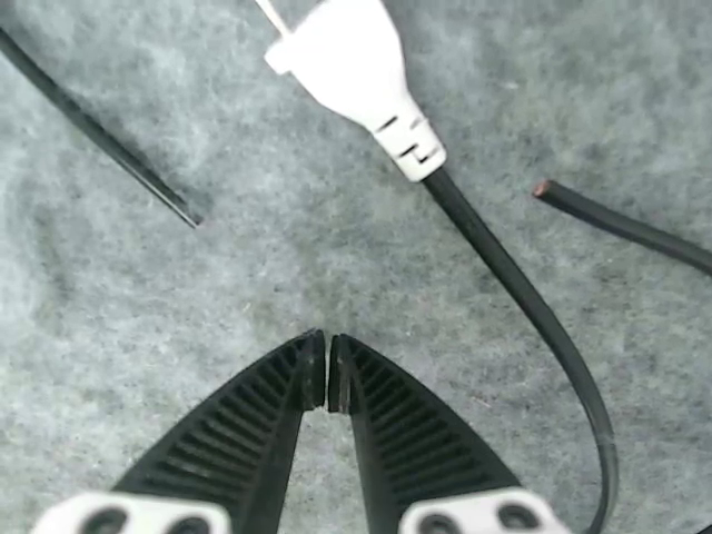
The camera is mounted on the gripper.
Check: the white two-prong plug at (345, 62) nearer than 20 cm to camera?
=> yes
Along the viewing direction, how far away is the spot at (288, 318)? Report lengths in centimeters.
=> 12.3 cm or so.
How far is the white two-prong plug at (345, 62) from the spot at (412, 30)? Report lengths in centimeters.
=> Best guess: 1.8 cm.
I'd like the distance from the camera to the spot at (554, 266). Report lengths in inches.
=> 4.6 in, roughly.
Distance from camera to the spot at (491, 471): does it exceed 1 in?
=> yes
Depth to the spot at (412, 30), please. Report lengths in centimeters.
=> Close to 9.9 cm.
